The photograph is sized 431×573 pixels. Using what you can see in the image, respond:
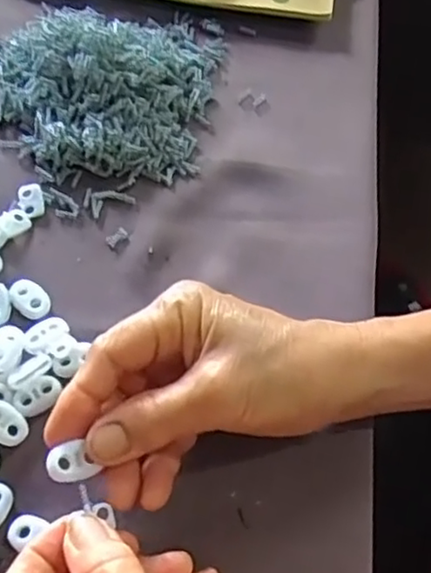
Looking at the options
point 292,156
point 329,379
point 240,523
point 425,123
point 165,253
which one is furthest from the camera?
point 425,123

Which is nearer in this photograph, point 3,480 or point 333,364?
point 333,364

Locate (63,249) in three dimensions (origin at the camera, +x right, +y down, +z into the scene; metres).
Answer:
(-0.079, -0.019, 0.356)

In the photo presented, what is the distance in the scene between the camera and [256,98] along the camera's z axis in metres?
0.41

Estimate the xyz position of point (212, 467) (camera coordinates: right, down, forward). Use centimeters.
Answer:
(-0.1, 8.0, 29.7)

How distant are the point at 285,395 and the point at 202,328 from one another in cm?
4.2

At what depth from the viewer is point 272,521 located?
0.29 m

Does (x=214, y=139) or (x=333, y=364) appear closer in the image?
(x=333, y=364)

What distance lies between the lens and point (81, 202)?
0.37 metres

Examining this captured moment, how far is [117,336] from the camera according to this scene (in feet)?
0.87

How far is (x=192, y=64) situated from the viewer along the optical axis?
0.42 metres

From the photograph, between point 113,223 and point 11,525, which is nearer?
point 11,525

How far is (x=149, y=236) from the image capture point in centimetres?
35.9

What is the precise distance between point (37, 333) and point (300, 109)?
211mm

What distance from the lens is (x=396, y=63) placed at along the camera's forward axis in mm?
662

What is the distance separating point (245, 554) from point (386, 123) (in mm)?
575

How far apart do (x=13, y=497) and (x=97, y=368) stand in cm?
7.6

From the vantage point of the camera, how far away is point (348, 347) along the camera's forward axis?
0.26 metres

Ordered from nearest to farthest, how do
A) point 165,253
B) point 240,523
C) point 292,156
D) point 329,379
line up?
point 329,379, point 240,523, point 165,253, point 292,156

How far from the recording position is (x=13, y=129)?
0.40 metres

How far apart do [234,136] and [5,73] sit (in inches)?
5.60

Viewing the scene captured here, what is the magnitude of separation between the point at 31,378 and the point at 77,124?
0.15 metres

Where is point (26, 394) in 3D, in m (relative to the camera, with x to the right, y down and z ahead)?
(-0.086, 0.049, 0.310)
